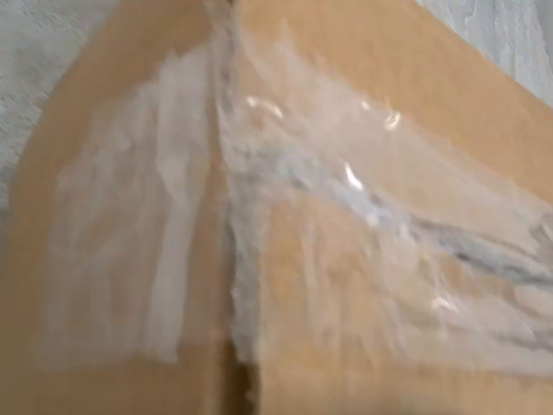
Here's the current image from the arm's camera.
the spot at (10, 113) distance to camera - 21.1 centimetres
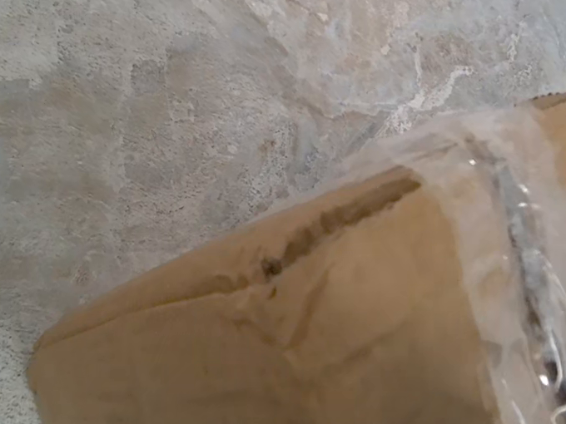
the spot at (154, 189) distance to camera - 25.0 centimetres
